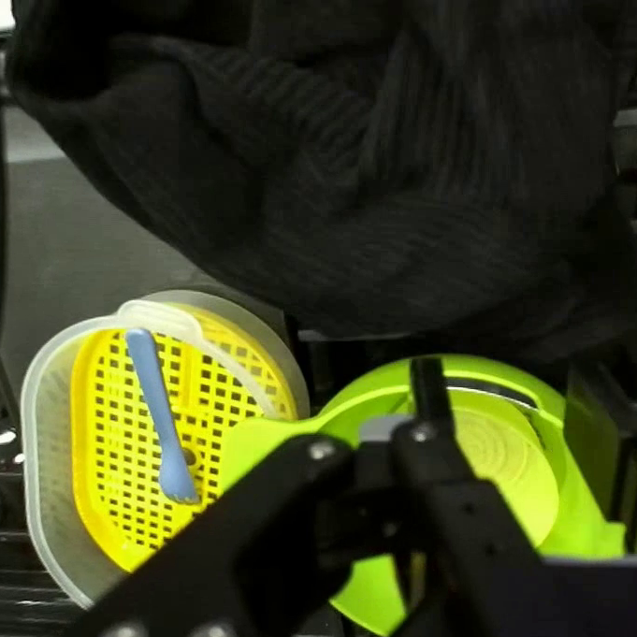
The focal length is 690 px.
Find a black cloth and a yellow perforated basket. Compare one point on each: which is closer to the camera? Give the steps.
Black cloth: pixel (352, 186), depth ≈ 32.9 cm
Yellow perforated basket: pixel (112, 450), depth ≈ 48.7 cm
Compare the depths: 32.9 < 48.7
Closer to the camera: black cloth
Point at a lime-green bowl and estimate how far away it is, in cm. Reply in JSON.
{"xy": [510, 457], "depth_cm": 38.4}
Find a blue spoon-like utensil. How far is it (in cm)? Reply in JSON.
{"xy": [163, 416], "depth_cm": 42.5}
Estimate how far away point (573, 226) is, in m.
0.308
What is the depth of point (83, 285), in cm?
45.8
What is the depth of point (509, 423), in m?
0.370
